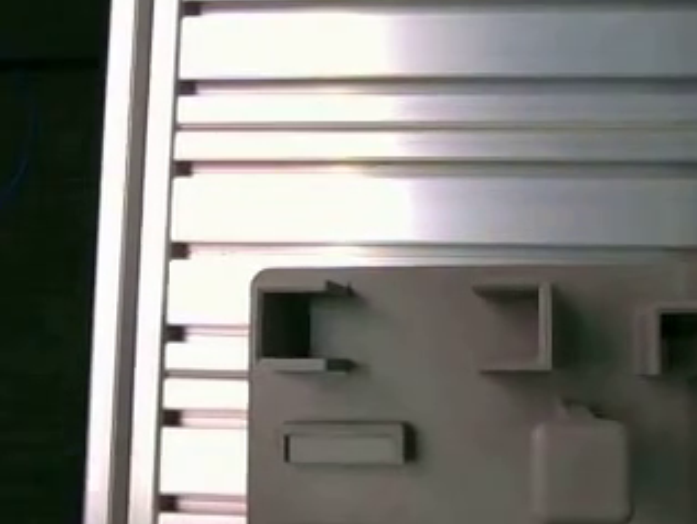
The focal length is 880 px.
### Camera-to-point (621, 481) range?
23.7 centimeters

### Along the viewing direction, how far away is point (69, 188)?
134.4 centimeters

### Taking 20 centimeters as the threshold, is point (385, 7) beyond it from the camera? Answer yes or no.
yes

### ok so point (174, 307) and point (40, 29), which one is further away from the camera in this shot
point (40, 29)

